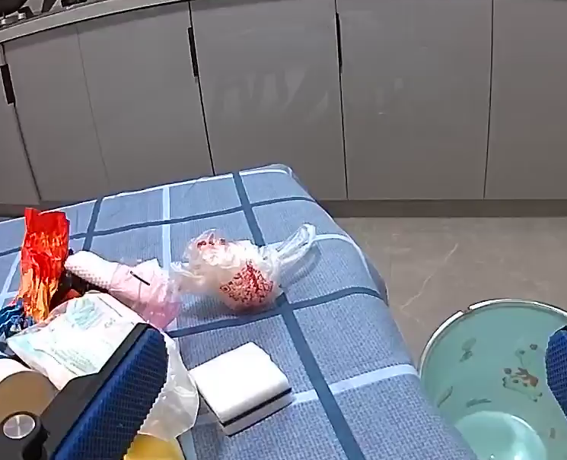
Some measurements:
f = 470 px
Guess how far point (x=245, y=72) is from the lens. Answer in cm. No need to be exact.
Estimated at 133 cm.
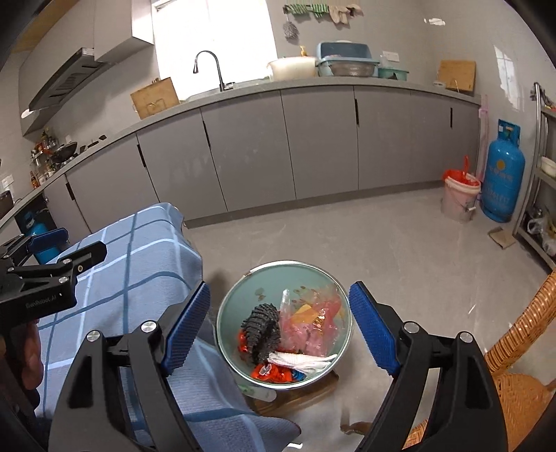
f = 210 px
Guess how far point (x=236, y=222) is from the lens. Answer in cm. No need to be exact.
Estimated at 136 cm.
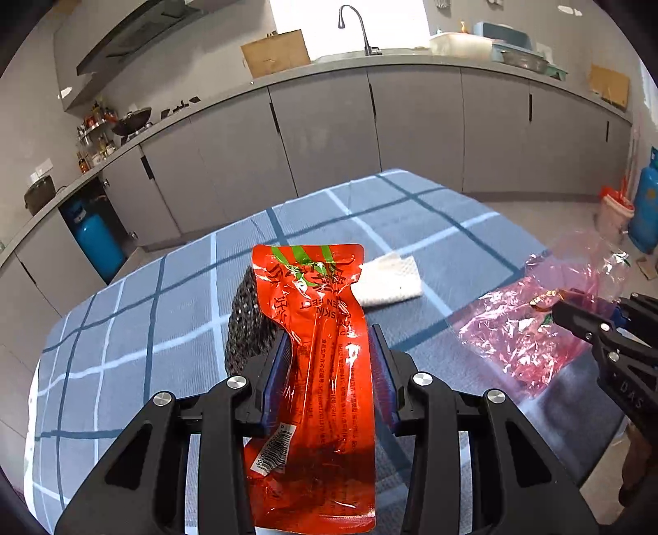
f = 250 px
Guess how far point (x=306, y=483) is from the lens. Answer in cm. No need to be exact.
Estimated at 7 cm.
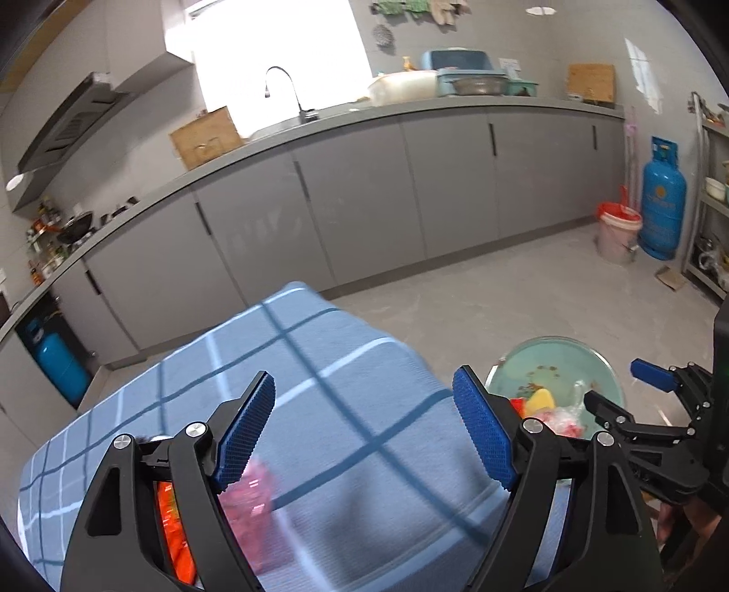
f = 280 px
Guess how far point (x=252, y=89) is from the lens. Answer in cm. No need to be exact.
Estimated at 118 cm.
